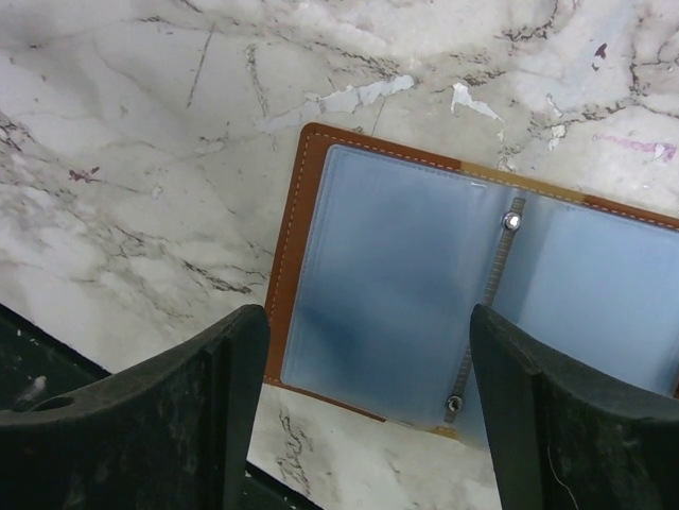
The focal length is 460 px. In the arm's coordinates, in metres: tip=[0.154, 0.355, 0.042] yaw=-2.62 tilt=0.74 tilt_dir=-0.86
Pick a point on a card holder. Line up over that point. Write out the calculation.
Card holder: at (620, 281)
Spot straight below the gripper: (381, 297)
Offset right in the picture ≈ 0.083 m
Offset up in the picture ≈ 0.009 m
Picture right, in the arm's axes = (cos(yaw), sin(yaw)) = (cos(-2.62), sin(-2.62)) = (-0.867, -0.498)
Picture up, in the arm's axes = (-sin(yaw), cos(yaw)) = (0.498, -0.867)
Move = offset right · picture right + offset up · picture up = 0.083 · (-0.867, -0.498) + 0.009 · (0.498, -0.867) = (-0.067, -0.049) m
Target = tip + move = (0.154, 0.355) + (-0.067, -0.049) = (0.087, 0.306) m
Length of the move = √((-0.067)² + (-0.049)²) = 0.083 m
Lined up to begin with (within 0.02 m)? 0.083 ≥ 0.02, so no
